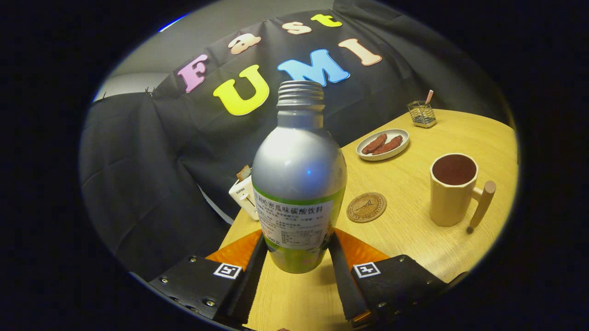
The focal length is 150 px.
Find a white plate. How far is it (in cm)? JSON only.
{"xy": [368, 156], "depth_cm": 44.6}
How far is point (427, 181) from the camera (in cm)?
24.4
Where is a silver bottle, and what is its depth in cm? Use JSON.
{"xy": [299, 174], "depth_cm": 7.3}
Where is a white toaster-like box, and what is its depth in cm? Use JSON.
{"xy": [244, 195], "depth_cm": 43.5}
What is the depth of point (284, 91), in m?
0.075
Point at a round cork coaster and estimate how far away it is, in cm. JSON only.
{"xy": [366, 207], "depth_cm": 29.4}
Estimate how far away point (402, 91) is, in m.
0.651
